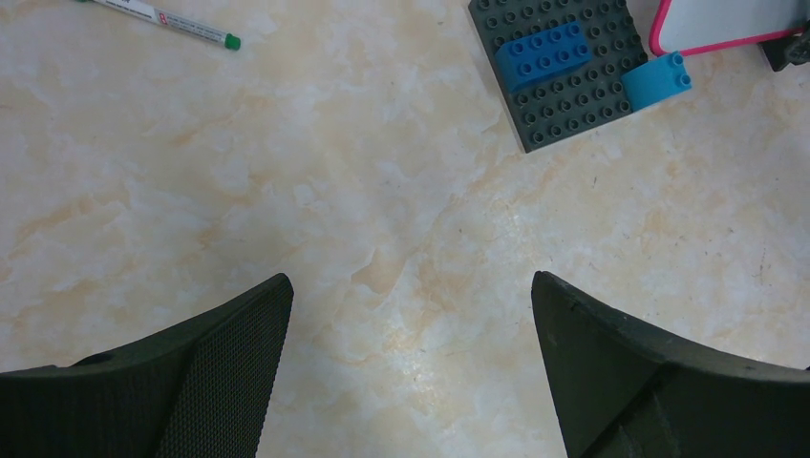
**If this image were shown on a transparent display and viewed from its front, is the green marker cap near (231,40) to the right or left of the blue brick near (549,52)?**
Left

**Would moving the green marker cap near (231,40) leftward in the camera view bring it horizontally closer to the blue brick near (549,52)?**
No

